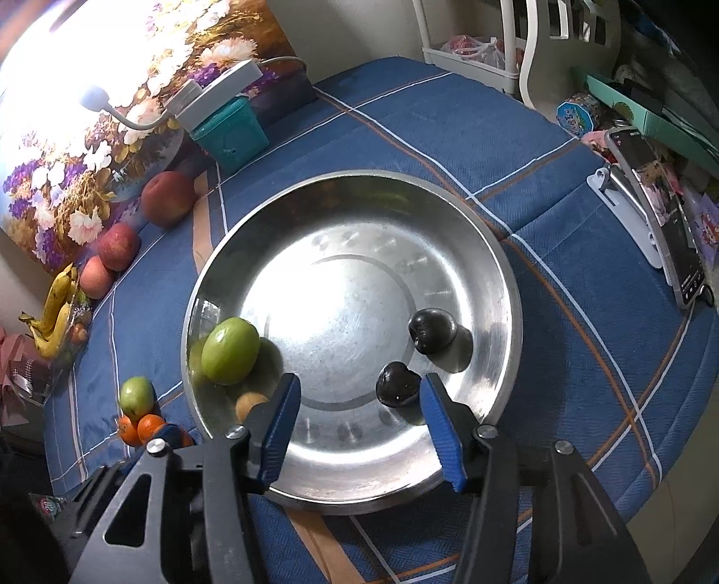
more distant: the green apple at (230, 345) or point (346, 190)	point (346, 190)
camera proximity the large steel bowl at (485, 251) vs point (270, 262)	the large steel bowl at (485, 251)
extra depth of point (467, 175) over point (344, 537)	2.9 in
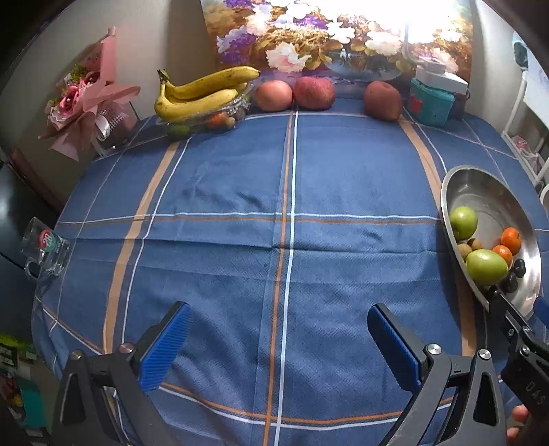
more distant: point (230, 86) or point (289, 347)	point (230, 86)
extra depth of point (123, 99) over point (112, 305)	3.2 in
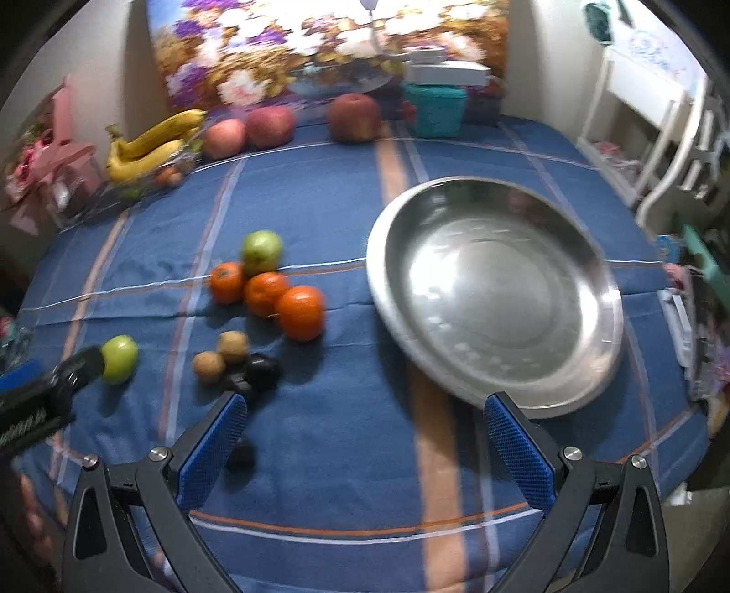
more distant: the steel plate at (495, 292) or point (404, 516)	the steel plate at (495, 292)
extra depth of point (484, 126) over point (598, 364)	8.6 in
